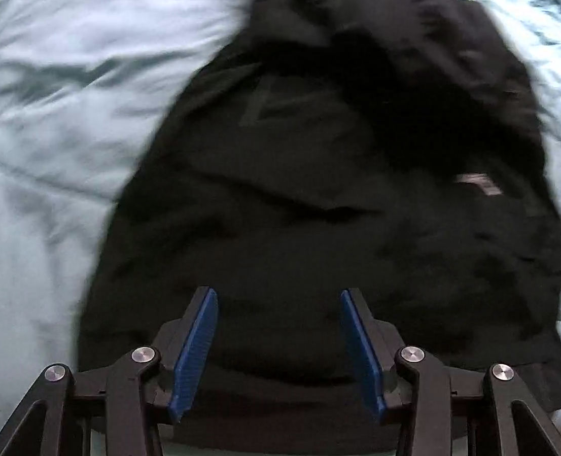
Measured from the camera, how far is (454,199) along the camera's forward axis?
0.293m

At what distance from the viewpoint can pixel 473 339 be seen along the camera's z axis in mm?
256

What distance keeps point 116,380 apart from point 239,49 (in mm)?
304

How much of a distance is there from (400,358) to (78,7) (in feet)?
1.621

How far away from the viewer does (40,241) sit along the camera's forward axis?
0.724 ft

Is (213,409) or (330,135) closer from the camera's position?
(213,409)

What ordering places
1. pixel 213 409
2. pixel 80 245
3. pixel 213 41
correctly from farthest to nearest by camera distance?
pixel 213 41
pixel 80 245
pixel 213 409

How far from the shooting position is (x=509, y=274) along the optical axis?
0.915 ft

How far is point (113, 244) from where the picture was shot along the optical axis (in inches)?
8.53

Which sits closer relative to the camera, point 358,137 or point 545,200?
point 358,137

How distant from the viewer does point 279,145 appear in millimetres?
269

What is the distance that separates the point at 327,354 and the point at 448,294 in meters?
0.130

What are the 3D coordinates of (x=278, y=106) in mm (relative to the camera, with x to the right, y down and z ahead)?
(-2, -114, 279)

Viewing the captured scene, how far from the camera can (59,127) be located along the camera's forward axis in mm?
247

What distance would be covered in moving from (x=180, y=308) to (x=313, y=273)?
0.105 meters

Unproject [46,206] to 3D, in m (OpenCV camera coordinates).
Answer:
(-0.215, -0.017, 0.230)

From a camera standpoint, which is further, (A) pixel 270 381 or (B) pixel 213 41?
(B) pixel 213 41

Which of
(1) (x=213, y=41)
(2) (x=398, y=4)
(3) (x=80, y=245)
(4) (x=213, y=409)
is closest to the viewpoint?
(4) (x=213, y=409)

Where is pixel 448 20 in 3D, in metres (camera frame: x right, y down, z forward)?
(0.195, -0.237, 0.265)

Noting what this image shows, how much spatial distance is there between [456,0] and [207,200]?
0.434 meters

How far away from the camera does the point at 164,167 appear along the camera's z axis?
235 millimetres

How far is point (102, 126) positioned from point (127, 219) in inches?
4.41

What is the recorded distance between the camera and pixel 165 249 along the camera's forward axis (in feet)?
0.743
